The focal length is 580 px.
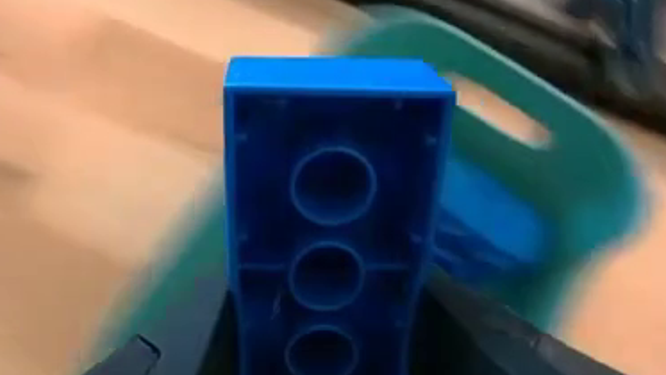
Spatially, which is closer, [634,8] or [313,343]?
[313,343]

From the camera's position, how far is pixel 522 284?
19.3cm

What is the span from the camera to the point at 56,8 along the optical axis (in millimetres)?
228

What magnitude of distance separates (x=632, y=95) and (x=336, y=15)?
0.405 ft

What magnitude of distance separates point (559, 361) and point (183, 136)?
17.4cm

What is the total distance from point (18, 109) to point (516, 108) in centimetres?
17.8

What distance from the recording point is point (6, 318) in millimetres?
180

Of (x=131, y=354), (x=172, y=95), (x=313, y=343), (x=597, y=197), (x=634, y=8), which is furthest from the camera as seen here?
(x=634, y=8)

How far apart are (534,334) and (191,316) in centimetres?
4.6

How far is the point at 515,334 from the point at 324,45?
0.621ft

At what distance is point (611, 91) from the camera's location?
0.826 feet

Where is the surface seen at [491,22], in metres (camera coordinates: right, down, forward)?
(0.066, -0.070, 0.253)

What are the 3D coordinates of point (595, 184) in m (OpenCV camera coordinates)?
(0.081, -0.001, 0.190)

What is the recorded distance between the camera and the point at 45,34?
8.76 inches

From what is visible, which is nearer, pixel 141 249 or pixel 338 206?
pixel 338 206

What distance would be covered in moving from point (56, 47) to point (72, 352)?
0.391 feet

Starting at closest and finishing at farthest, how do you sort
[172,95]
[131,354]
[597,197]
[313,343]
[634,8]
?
[131,354] → [313,343] → [597,197] → [172,95] → [634,8]

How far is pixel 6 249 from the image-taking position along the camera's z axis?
0.188 m

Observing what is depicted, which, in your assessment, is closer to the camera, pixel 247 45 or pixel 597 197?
pixel 597 197

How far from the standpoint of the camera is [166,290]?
0.474ft

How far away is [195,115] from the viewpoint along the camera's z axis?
8.76 inches

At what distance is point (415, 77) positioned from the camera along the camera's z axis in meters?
0.085

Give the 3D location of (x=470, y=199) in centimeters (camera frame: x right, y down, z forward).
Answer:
(4.4, 0.4, 19.5)
